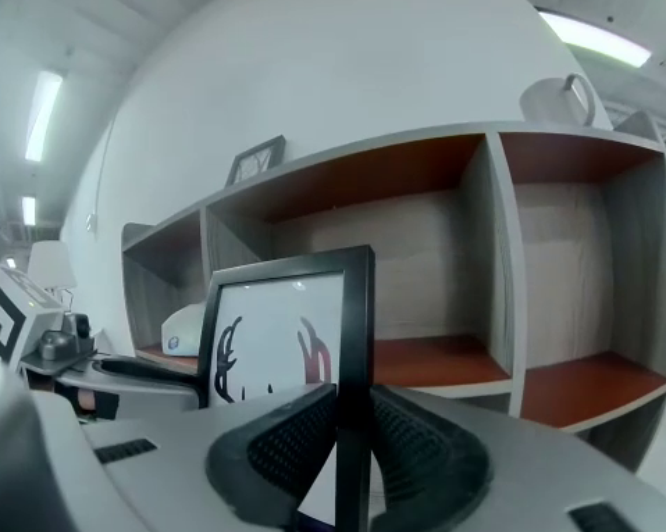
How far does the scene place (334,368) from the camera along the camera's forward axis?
0.116 metres

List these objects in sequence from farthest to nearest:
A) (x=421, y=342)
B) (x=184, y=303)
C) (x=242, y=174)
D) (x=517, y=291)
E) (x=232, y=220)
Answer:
(x=184, y=303) → (x=242, y=174) → (x=232, y=220) → (x=421, y=342) → (x=517, y=291)

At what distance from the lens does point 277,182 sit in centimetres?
21.2

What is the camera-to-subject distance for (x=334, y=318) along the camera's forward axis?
0.125 meters

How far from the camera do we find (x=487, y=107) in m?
0.232

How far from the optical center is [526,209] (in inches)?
8.44

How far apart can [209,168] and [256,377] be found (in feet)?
1.566

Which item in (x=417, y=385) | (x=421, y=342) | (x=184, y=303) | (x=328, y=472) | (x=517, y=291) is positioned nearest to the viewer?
(x=328, y=472)

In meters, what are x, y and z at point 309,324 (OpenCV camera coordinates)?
(-0.016, 0.037, 0.131)

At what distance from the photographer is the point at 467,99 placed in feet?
0.796

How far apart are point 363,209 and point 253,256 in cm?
17.8

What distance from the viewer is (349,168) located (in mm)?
199

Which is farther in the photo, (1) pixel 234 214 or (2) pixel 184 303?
(2) pixel 184 303

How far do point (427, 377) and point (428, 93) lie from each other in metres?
0.400

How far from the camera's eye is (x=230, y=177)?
375 millimetres

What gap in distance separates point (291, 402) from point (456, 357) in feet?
0.614

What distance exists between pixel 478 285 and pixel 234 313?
254 mm

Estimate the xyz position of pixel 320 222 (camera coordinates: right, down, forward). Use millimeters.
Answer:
(-20, -67, 327)

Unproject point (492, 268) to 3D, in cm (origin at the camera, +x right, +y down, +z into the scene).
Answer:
(14.8, 0.1, 16.3)

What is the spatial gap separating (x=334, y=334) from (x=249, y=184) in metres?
0.179

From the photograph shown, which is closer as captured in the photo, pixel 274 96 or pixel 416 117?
pixel 416 117

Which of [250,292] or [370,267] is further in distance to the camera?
[250,292]

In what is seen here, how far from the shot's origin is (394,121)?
28.6 centimetres
